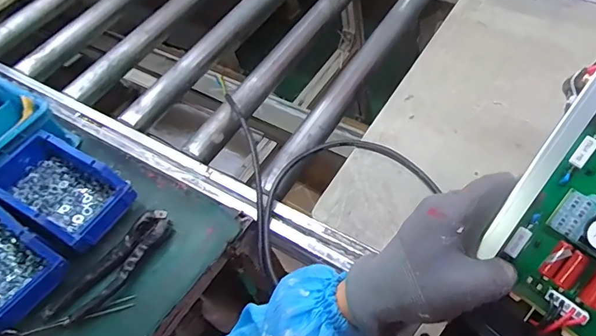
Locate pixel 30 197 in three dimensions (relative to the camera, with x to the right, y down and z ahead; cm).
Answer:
(-36.1, 4.1, 67.3)

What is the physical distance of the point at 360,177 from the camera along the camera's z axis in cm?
63.6

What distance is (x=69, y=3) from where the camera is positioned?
114.5cm

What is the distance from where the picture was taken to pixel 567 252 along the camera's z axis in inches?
11.06

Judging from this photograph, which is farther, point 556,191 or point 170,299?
point 170,299

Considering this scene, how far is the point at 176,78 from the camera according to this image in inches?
34.36

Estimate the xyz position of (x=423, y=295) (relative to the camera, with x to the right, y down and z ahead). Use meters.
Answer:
(0.082, 0.083, 0.280)

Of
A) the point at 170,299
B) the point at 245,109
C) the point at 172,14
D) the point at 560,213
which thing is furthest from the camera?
the point at 172,14

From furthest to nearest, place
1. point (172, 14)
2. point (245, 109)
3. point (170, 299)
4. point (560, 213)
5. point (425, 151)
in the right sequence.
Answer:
point (172, 14) → point (245, 109) → point (425, 151) → point (170, 299) → point (560, 213)

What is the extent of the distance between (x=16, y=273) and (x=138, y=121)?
0.322 m

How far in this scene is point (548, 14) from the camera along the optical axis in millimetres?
744

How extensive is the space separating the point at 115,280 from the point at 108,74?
497 mm

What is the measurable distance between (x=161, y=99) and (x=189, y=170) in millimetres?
212

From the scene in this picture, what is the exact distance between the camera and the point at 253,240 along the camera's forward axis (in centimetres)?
63.1

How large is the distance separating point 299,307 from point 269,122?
31.86 inches

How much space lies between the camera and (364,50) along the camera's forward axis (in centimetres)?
82.5

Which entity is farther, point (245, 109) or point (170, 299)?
point (245, 109)

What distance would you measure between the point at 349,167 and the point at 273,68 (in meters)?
0.291

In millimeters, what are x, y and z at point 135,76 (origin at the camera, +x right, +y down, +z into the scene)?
(-406, -233, 1219)

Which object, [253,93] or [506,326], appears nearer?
[506,326]

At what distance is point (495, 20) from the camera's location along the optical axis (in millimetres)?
763

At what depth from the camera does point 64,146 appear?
0.684 metres

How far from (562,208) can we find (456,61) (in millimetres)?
485
